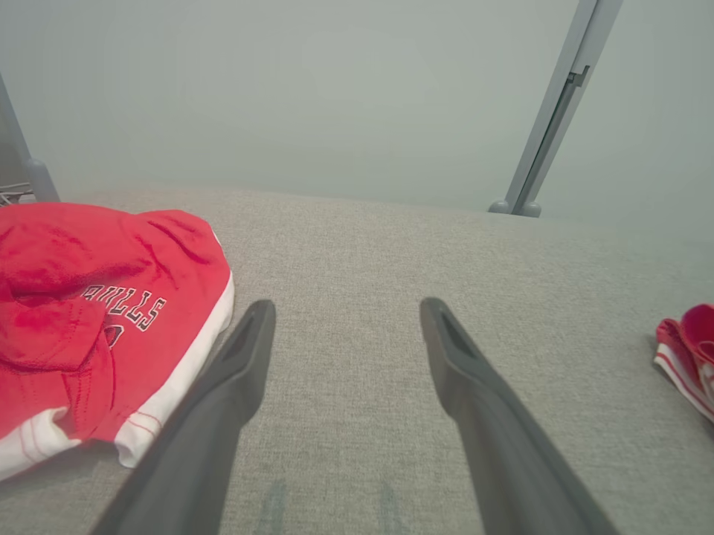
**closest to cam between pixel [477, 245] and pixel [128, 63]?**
pixel [477, 245]

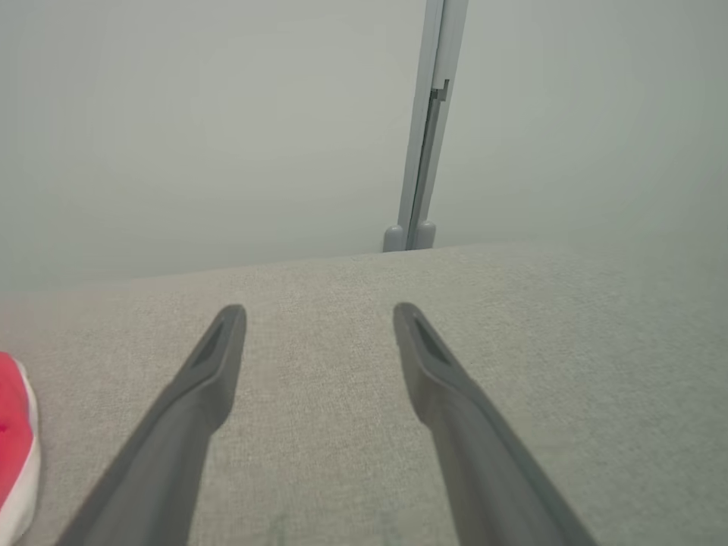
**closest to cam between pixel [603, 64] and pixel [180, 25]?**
pixel [180, 25]

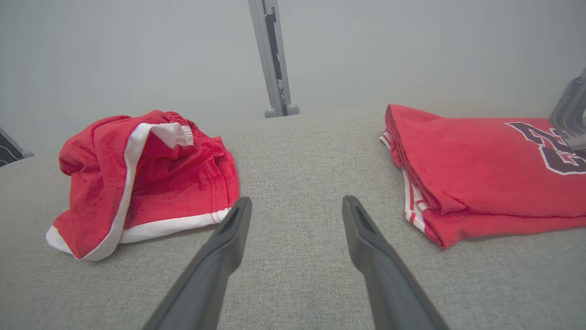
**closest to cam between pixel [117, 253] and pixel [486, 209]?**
pixel [486, 209]

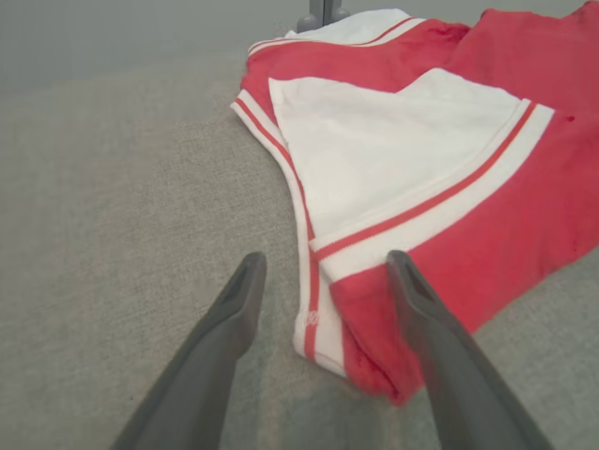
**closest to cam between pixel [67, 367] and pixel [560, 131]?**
pixel [67, 367]

